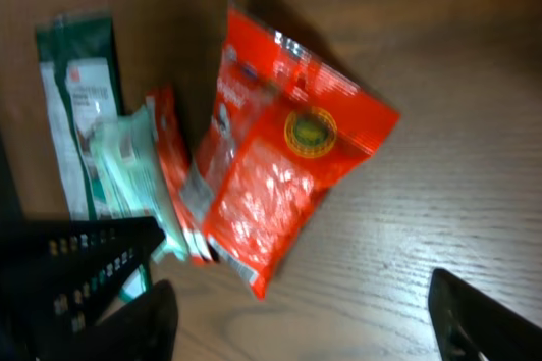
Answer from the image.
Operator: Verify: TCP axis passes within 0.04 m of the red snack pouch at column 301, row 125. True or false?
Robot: True
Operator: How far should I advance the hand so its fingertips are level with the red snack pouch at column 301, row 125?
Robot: 0.107 m
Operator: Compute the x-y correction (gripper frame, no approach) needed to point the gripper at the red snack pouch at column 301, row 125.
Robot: Right: 0.003 m / up: 0.023 m
